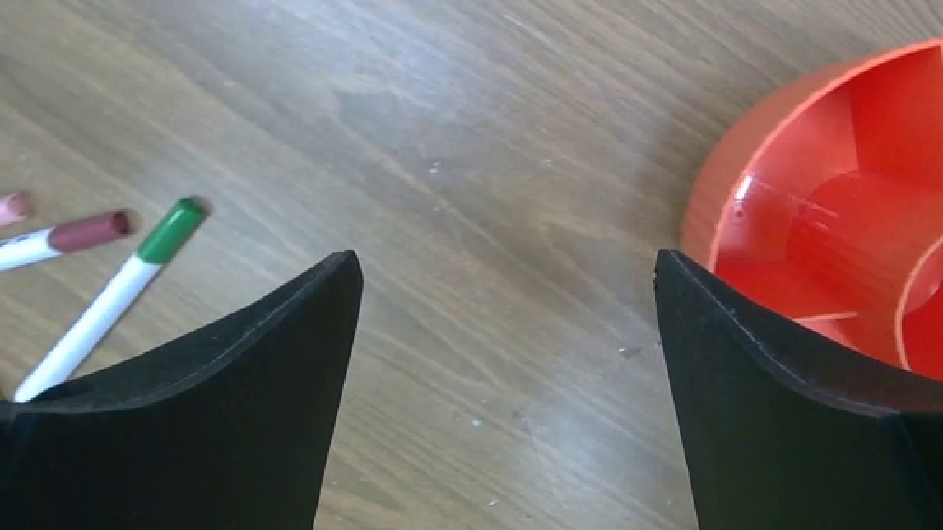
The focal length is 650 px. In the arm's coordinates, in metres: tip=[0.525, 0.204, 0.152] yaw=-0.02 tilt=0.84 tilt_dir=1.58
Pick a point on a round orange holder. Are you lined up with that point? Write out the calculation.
Round orange holder: pixel (876, 204)
Spot straight below the gripper: (527, 214)
Error right in the image ≈ 0.115 m
Error up in the image ≈ 0.008 m
Image right, in the arm's axes = (cos(yaw), sin(yaw)) = (cos(-0.02), sin(-0.02)) = (1.000, -0.020)
Image up, in the arm's axes = (-sin(yaw), cos(yaw)) = (0.020, 1.000)
Move = error right · image right + error up · image up = 0.115 · (1.000, -0.020) + 0.008 · (0.020, 1.000) = (0.115, 0.006) m
Goal = tip + move = (0.525, 0.204) + (0.115, 0.006) = (0.640, 0.210) m
Distance to move = √(0.115² + 0.006²) = 0.115 m
Lined up (within 0.02 m)? 0.115 ≥ 0.02, so no
